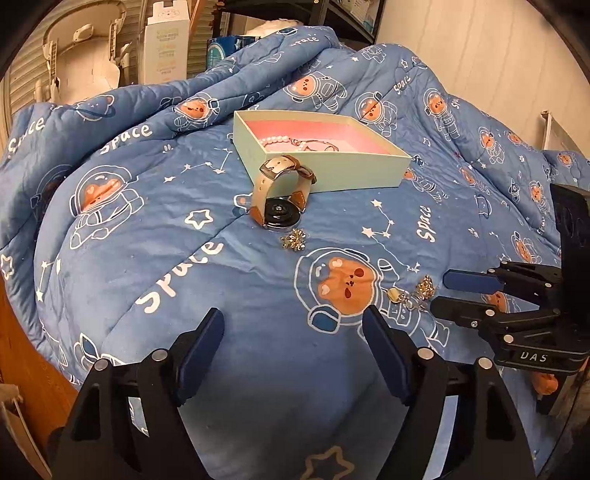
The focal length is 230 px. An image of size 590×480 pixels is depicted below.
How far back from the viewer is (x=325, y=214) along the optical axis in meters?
0.210

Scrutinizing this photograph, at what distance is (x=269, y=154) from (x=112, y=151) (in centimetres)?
19.6

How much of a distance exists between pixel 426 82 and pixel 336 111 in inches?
10.49

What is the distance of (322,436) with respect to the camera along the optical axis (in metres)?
0.081

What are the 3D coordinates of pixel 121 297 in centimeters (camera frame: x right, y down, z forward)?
(-10.8, 3.0, 10.8)

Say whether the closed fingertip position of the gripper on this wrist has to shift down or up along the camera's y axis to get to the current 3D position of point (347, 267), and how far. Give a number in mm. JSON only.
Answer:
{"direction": "up", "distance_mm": 21}

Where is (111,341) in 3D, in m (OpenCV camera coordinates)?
(-0.106, 0.054, 0.091)

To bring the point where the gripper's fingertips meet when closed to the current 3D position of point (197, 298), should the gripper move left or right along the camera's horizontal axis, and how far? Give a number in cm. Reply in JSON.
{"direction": "left", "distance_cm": 5.8}

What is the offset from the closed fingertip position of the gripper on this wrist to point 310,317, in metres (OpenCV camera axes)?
(0.010, 0.007, 0.001)

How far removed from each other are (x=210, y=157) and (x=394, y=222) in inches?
8.81

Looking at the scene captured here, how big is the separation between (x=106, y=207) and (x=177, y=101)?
227mm

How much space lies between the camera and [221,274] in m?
0.140

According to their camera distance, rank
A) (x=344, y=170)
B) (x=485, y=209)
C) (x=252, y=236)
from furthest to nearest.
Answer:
(x=485, y=209)
(x=344, y=170)
(x=252, y=236)

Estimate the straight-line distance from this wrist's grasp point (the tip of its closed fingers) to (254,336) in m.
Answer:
0.030

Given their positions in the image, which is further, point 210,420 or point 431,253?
point 431,253

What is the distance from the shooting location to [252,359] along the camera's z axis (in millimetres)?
105

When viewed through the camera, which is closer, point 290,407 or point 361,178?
point 290,407

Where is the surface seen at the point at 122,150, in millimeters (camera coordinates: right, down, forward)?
(-201, -115, 190)

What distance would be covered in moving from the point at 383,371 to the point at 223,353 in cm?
7.8

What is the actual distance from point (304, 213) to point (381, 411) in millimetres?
170

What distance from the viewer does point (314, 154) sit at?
19.6 centimetres

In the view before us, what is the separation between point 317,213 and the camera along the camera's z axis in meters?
0.211

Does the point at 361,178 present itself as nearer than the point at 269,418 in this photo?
No

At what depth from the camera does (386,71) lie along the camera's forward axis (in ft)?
1.094

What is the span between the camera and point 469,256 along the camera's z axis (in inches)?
8.42

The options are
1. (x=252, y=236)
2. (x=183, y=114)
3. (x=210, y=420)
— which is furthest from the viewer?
(x=183, y=114)

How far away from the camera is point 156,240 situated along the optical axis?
144 millimetres
